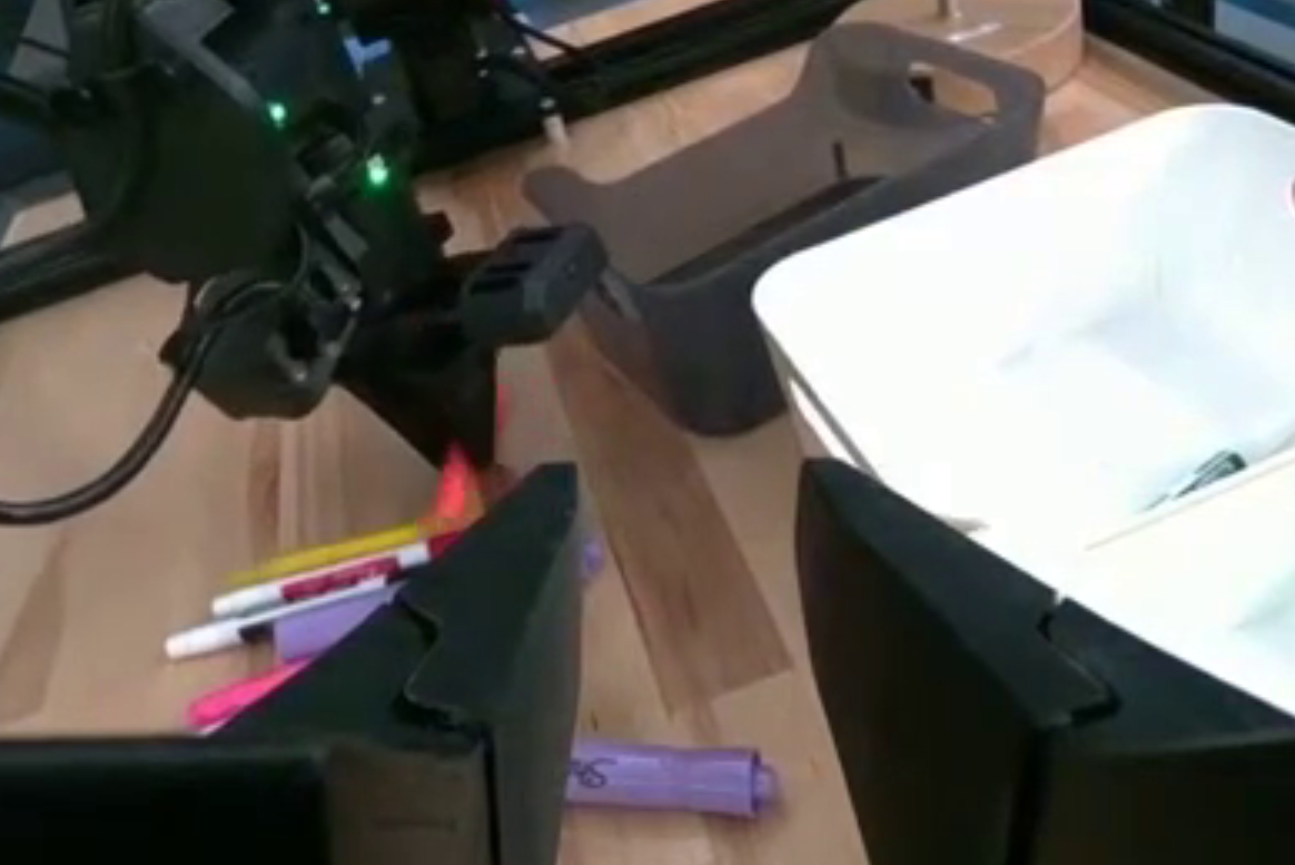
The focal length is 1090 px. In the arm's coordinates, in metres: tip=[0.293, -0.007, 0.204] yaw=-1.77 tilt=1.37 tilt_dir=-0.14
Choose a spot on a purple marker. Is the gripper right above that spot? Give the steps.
Purple marker: pixel (659, 783)
Spot straight below the gripper: below the picture
Error right in the picture: about -0.053 m
Error up in the picture: about 0.109 m
Picture right, in the arm's axes = (cos(yaw), sin(yaw)) = (cos(-1.77), sin(-1.77)) = (-0.198, -0.980)
Picture up, in the arm's axes = (-sin(yaw), cos(yaw)) = (0.980, -0.198)
Move = error right * picture right + error up * picture up = -0.053 * (-0.198, -0.980) + 0.109 * (0.980, -0.198) = (0.117, 0.030) m
Goal = tip + move = (0.293, -0.007) + (0.117, 0.030) = (0.410, 0.023) m
Length of the move = sqrt(0.117^2 + 0.030^2) = 0.121 m
Lined up (within 0.02 m)? 0.121 >= 0.02, so no
